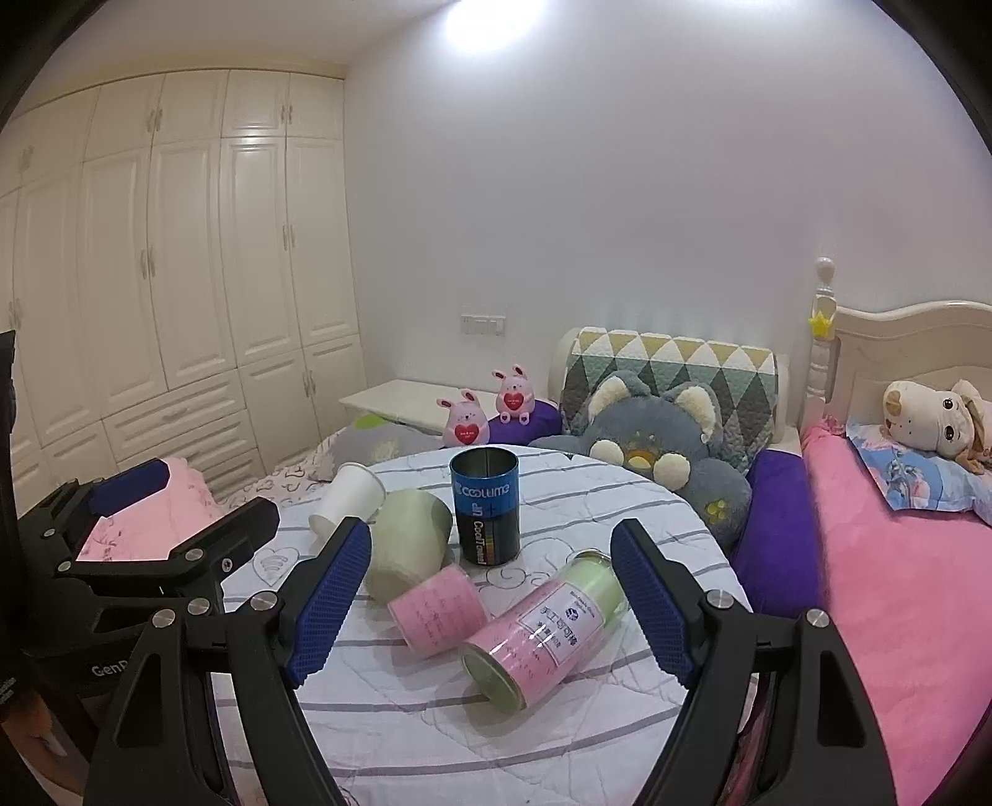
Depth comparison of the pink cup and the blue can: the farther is the blue can.
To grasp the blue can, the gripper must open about 6 centimetres.
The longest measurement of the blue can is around 13 centimetres.
